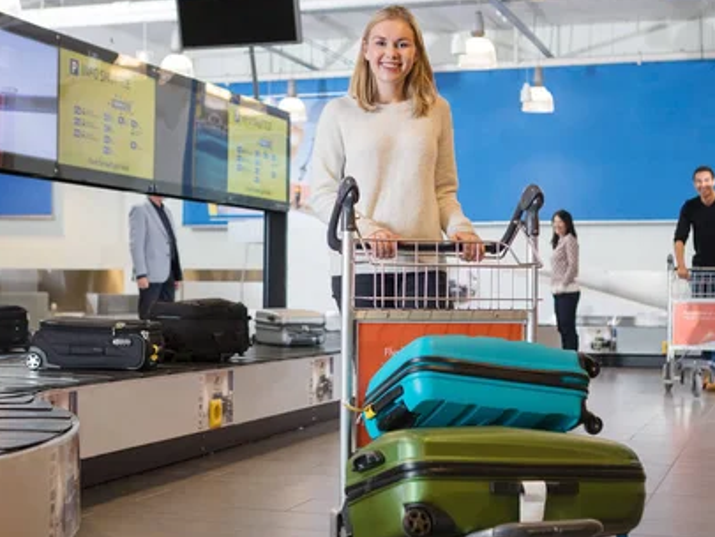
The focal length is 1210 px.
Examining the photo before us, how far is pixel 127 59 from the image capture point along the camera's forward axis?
6255 millimetres

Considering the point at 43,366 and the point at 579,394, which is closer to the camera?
the point at 579,394

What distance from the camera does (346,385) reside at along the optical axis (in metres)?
3.21

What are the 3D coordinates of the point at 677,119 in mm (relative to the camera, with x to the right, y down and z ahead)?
(4144, -1934, 15628)

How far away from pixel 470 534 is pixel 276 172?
5.78 meters

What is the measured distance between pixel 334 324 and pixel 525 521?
8468 mm

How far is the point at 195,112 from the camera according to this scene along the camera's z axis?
707 centimetres

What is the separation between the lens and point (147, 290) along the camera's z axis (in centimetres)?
852

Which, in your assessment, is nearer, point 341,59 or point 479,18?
point 479,18

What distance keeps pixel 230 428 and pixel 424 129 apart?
3.00 meters

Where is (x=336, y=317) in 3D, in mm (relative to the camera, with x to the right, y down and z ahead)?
(-194, 445, 11070)

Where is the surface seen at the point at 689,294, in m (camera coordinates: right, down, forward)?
(2.81, 0.22, 10.15)

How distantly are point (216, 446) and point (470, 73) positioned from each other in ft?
38.7

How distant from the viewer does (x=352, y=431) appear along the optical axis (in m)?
3.28

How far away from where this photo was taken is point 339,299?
3.36 meters

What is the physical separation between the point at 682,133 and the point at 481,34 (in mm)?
4107

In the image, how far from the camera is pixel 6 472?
9.07ft

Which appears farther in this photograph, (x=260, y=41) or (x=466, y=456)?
(x=260, y=41)

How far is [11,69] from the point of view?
5249 mm

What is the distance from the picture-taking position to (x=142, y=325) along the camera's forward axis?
521 cm

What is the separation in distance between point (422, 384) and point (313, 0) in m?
11.0

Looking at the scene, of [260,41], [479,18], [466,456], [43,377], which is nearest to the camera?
[466,456]

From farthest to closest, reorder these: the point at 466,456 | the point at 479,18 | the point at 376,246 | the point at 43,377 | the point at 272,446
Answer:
the point at 479,18 > the point at 272,446 > the point at 43,377 > the point at 376,246 > the point at 466,456
